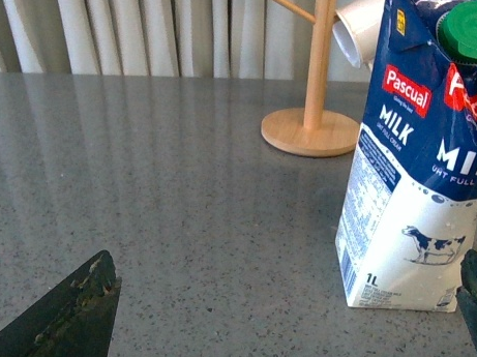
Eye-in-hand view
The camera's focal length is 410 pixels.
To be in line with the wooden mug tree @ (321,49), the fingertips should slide 77mm to the right.
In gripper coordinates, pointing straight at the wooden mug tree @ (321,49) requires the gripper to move down.
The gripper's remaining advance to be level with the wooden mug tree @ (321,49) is 382mm.
